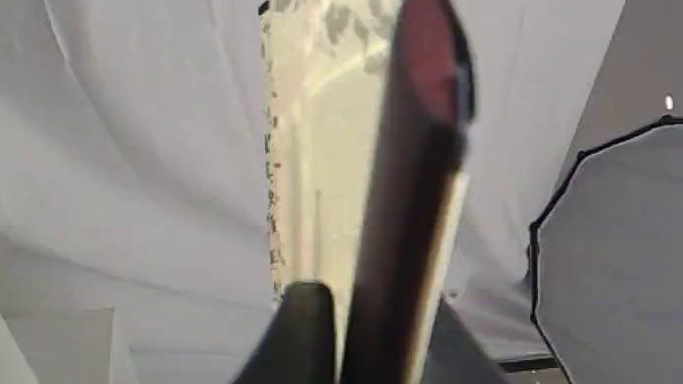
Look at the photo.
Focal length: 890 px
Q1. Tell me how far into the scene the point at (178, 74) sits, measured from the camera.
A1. Roughly 1.48 m from the viewpoint.

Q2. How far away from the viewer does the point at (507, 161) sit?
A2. I'd say 1.91 m.

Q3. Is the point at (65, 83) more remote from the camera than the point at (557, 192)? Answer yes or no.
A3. No

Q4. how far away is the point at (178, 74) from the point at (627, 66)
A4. approx 1.26 m

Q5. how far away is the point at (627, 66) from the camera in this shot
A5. 2.25 m.

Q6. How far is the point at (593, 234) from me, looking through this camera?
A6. It's 2.29 m away.

